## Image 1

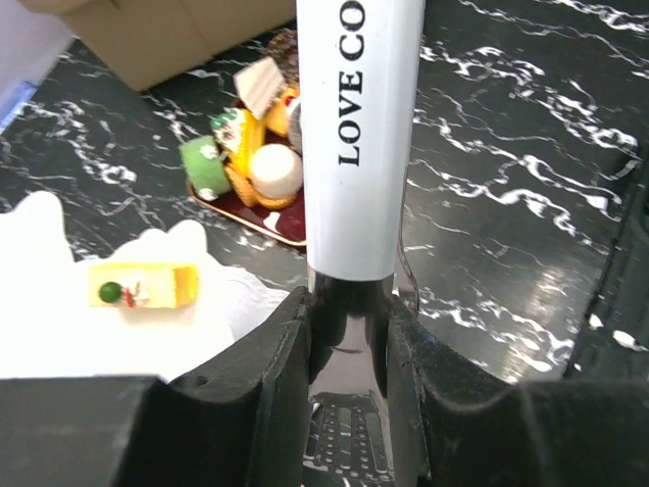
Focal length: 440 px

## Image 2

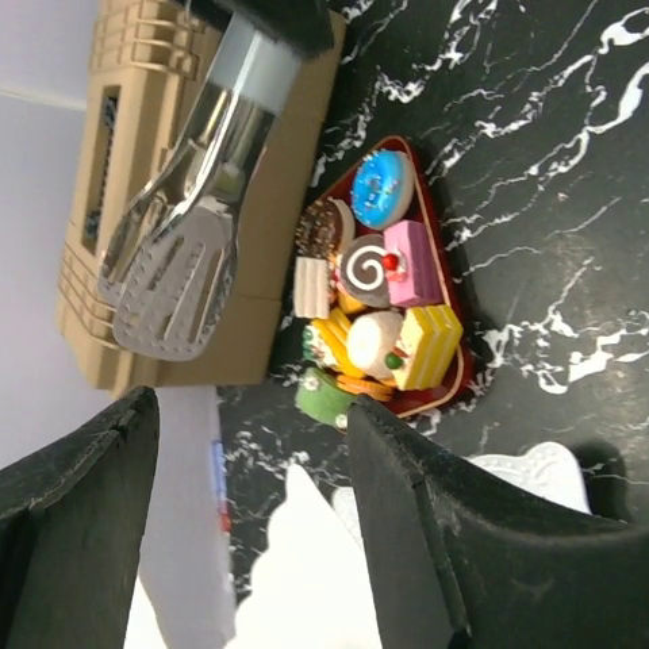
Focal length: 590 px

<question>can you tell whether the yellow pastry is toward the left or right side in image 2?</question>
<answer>right</answer>
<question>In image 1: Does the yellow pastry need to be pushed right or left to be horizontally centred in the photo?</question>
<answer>right</answer>
